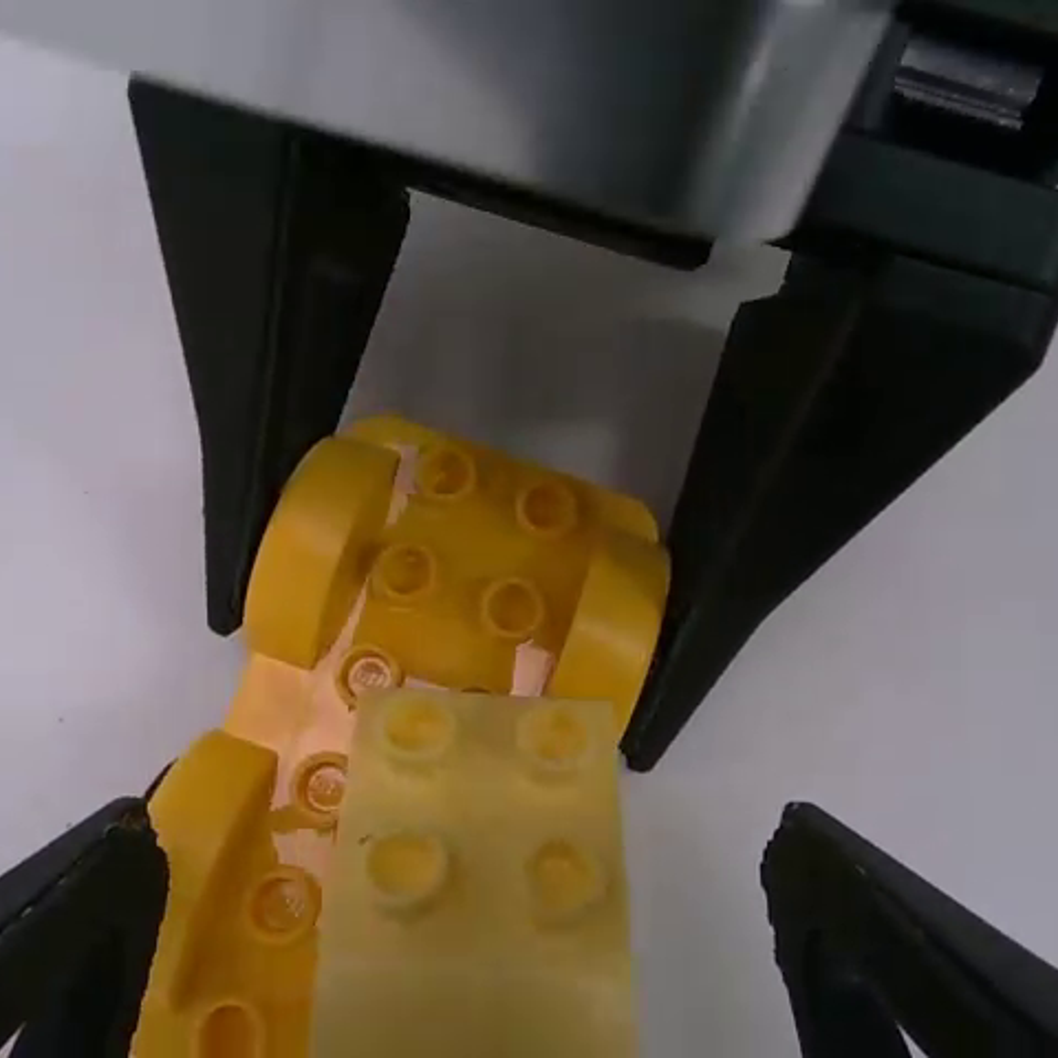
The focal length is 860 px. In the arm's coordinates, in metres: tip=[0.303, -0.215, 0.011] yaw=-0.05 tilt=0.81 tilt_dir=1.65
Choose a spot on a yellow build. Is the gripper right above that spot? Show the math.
Yellow build: pixel (468, 576)
Going straight down, the gripper lands at: (460, 849)
Error right in the image ≈ -0.001 m
Error up in the image ≈ 0.038 m
Image right, in the arm's axes = (cos(yaw), sin(yaw)) = (cos(-0.05), sin(-0.05)) = (0.999, -0.050)
Image up, in the arm's axes = (-sin(yaw), cos(yaw)) = (0.050, 0.999)
Move = error right * image right + error up * image up = -0.001 * (0.999, -0.050) + 0.038 * (0.050, 0.999) = (0.001, 0.038) m
Target = tip + move = (0.303, -0.215) + (0.001, 0.038) = (0.304, -0.177) m
Distance to move = sqrt(0.001^2 + 0.038^2) = 0.038 m
Lined up (within 0.02 m)? 0.038 >= 0.02, so no
